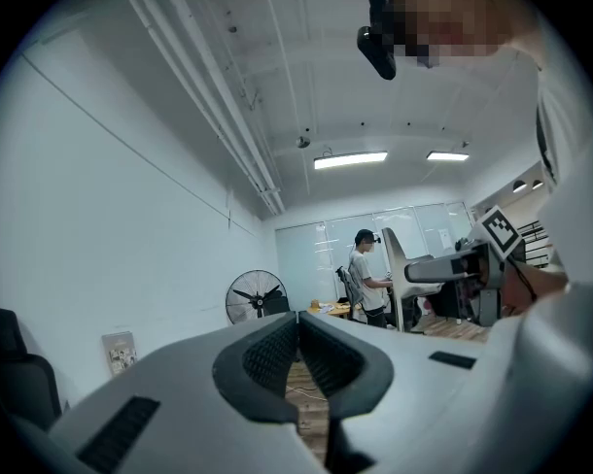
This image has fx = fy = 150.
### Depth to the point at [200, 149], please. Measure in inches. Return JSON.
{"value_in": 56}

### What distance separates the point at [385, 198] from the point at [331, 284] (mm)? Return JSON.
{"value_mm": 2453}

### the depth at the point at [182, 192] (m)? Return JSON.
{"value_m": 1.10}

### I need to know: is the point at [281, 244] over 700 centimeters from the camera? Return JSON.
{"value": false}

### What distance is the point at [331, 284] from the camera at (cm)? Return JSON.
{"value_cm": 288}

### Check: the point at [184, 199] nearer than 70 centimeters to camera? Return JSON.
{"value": false}

